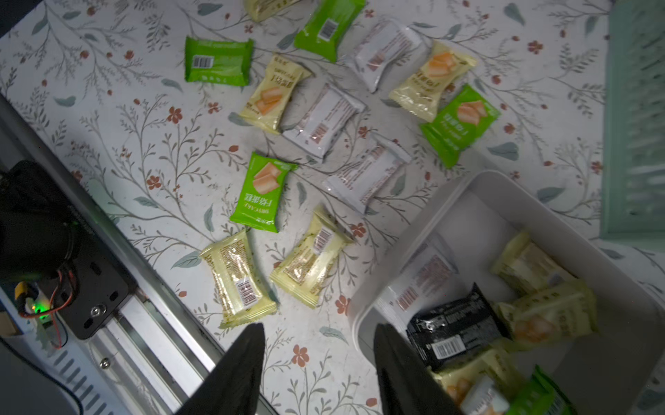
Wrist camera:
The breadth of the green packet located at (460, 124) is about 4.6 cm.
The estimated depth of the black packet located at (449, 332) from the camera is 21.5 cm.
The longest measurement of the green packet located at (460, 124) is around 7.7 cm.
